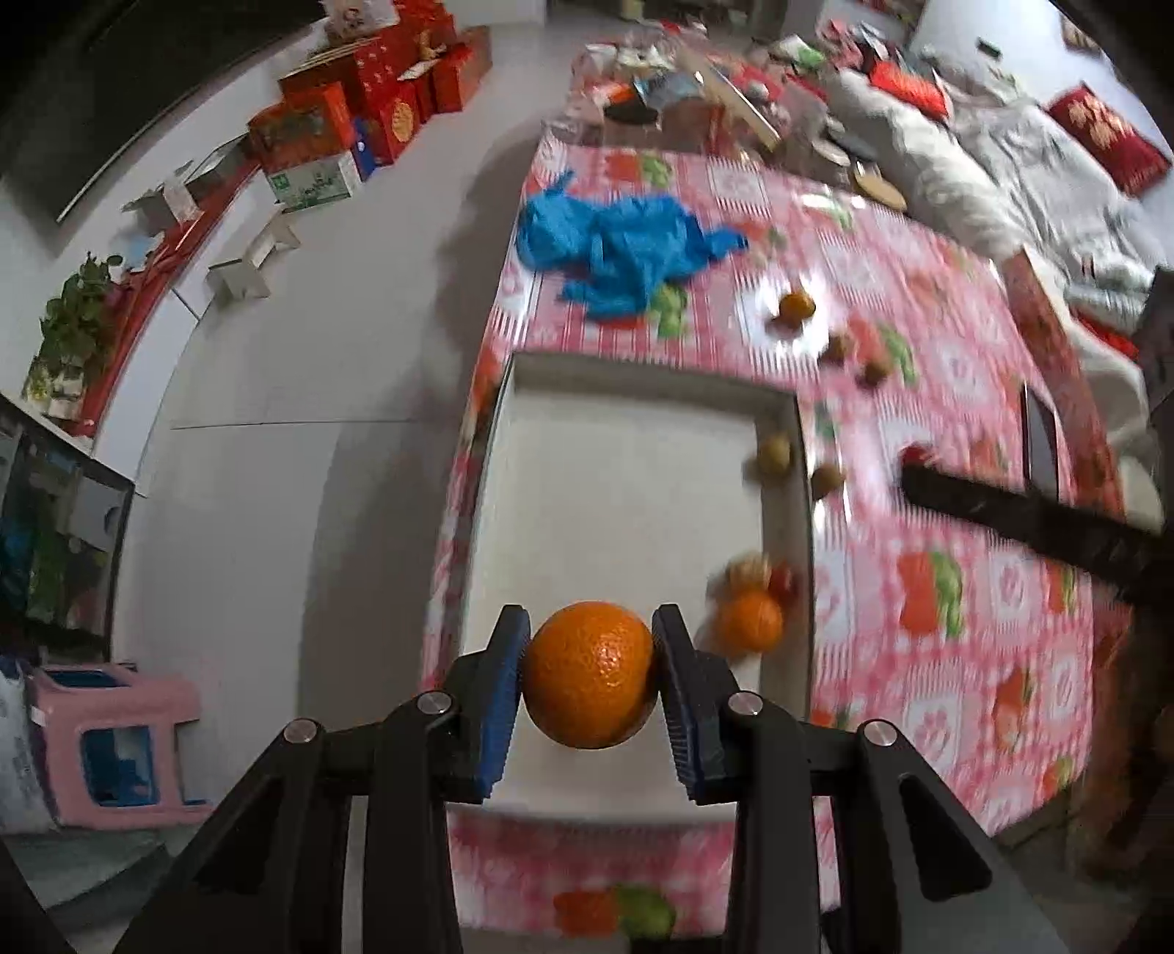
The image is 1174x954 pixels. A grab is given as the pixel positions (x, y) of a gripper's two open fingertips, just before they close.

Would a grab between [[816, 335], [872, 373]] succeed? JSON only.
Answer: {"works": false, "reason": "blocked"}

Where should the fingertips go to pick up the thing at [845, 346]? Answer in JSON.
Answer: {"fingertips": [[828, 324], [847, 380]]}

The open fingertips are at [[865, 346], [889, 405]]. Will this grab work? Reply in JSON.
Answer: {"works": true}

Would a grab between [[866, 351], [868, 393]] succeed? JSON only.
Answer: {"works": true}

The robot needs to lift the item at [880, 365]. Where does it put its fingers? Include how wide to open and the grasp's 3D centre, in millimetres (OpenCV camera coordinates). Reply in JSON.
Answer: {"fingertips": [[857, 357], [889, 392]], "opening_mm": 45, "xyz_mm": [261, -119, 350]}

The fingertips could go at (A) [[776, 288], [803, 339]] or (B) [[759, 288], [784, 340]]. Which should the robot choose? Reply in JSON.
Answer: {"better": "A", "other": "misses"}

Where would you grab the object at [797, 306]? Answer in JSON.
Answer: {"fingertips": [[757, 308], [829, 320]]}

